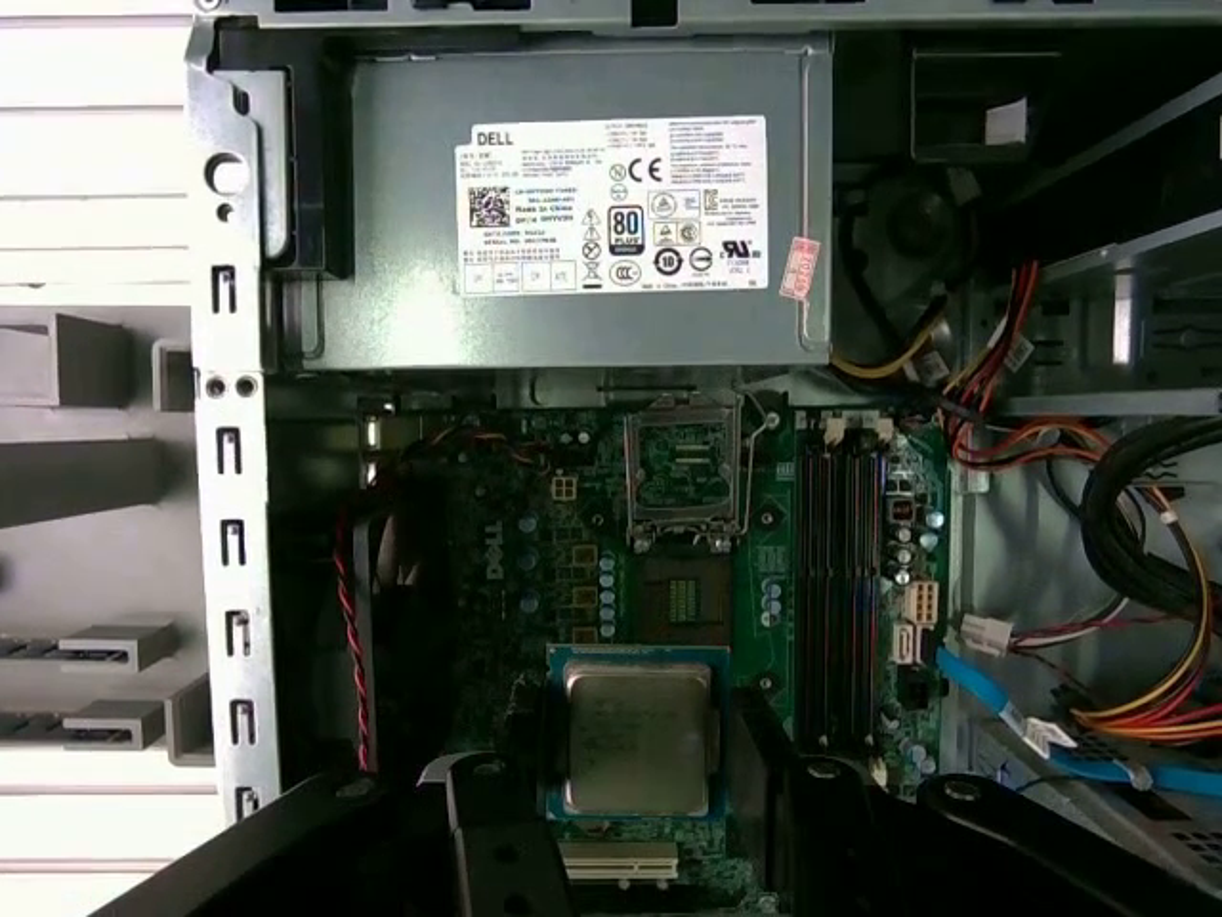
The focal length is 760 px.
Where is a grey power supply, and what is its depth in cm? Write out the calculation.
Pixel: (573, 213)
Opposite edges: (356, 207), (829, 202)
Size in the image = √((829 − 356)² + (207 − 202)²) = 473 px
Actual size ≈ 11.9 cm
Depth = focal length × actual size / size in the image = 760 × 11.9 / 473 = 19.1 cm
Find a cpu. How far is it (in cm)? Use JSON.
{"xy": [638, 732], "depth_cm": 16.0}
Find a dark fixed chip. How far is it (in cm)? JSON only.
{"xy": [682, 598], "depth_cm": 33.7}
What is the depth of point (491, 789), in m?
0.102
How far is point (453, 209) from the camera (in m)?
0.189
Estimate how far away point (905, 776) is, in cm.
33.9
